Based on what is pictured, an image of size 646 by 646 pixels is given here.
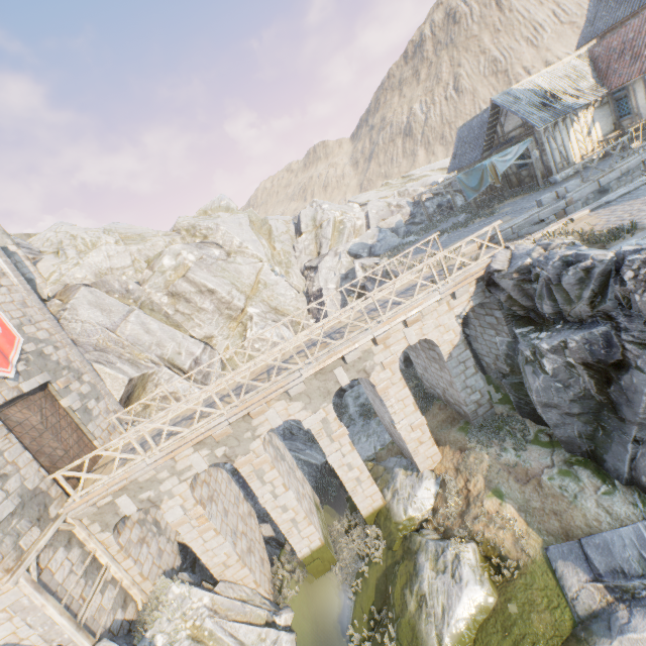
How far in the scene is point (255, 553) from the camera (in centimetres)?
1406

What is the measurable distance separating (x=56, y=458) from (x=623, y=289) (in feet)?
61.5

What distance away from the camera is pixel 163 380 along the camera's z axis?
20.5 metres

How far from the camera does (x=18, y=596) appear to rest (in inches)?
340

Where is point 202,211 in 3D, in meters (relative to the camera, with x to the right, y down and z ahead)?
(-12.55, -11.60, 33.59)

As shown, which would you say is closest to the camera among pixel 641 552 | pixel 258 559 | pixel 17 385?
pixel 641 552

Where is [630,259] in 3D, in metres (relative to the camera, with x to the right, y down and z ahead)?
(7.19, -1.48, 7.55)

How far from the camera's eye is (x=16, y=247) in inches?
789

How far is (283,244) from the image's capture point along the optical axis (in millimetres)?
33188

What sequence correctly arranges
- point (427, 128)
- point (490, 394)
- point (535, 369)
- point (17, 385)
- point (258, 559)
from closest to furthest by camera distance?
point (535, 369) < point (17, 385) < point (258, 559) < point (490, 394) < point (427, 128)

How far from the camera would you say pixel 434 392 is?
54.1 ft

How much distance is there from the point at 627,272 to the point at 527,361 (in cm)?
467

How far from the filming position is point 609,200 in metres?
12.1

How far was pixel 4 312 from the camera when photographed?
13.1 m

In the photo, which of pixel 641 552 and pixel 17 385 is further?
pixel 17 385

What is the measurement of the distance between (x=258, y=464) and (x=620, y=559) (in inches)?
424

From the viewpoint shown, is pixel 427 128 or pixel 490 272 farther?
pixel 427 128

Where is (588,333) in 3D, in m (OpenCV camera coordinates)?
(7.42, 0.30, 9.01)

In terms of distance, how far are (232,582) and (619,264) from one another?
16632mm

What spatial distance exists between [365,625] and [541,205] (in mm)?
19094

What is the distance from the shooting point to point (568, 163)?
20.3 meters

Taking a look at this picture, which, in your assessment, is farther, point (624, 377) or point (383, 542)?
point (383, 542)

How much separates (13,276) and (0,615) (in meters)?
12.8
